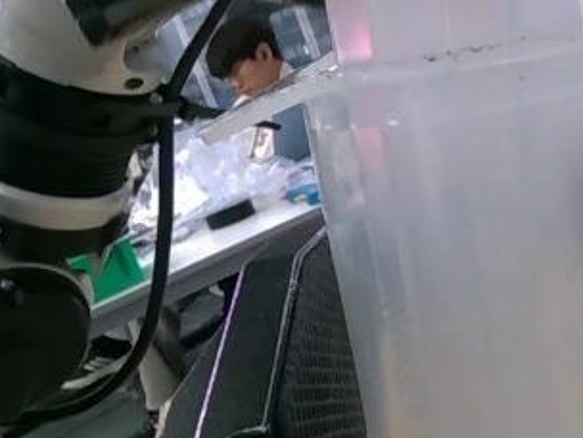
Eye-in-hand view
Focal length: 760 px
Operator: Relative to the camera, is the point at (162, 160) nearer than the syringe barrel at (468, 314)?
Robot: no
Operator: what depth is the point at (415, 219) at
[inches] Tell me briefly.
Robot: In this image, the depth of the point at (415, 219) is roughly 3.1 in.
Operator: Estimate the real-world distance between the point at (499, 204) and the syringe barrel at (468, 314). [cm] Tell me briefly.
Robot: The distance separating the point at (499, 204) and the syringe barrel at (468, 314) is roughly 1.2 cm.
